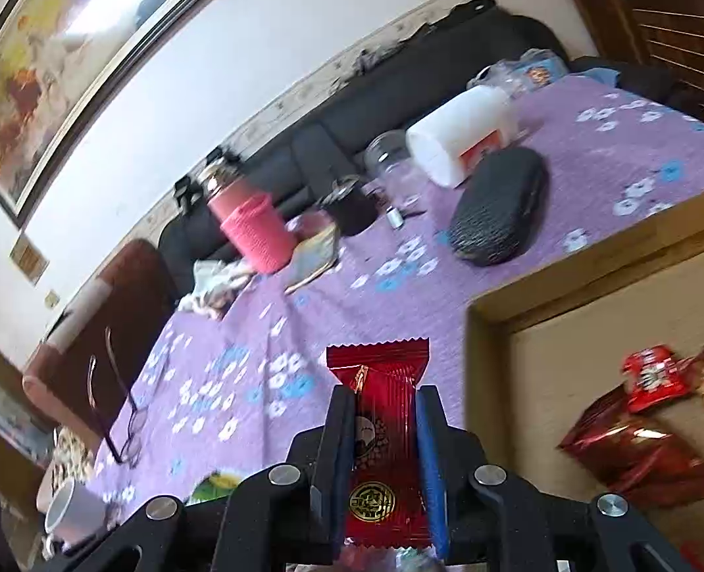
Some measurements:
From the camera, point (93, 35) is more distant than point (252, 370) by 3 ft.
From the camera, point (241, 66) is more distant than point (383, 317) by 4 ft.
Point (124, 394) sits 5 ft from the camera.
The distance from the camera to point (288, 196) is 5 ft.
